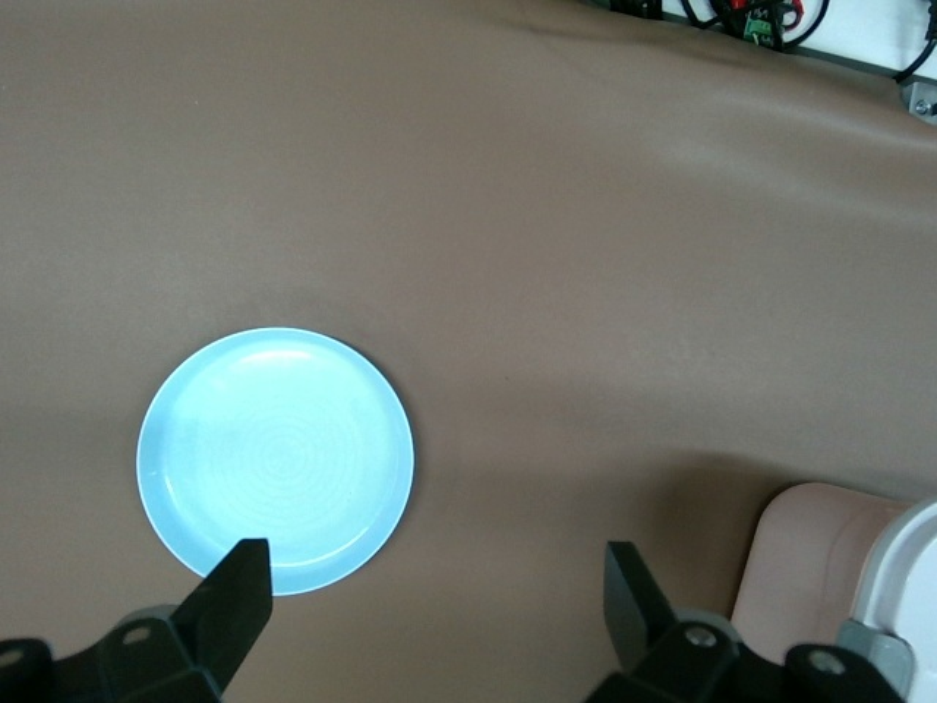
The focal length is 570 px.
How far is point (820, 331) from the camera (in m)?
0.453
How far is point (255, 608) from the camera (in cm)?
14.1
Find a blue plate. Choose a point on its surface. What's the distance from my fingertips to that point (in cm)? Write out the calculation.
Where the fingertips would meet: pixel (437, 572), depth ≈ 16.4 cm
Blue plate: pixel (274, 438), depth ≈ 38.5 cm
Ahead = object depth − fingertip depth = 38.5 − 16.4 = 22.1 cm
Right of the fingertips ≈ -12.5 cm
Down from the fingertips ≈ -0.7 cm
Straight-line distance = √(ahead² + right² + down²) = √(22.1² + (-12.5)² + (-0.7)²) = 25.4 cm
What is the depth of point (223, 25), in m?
0.353
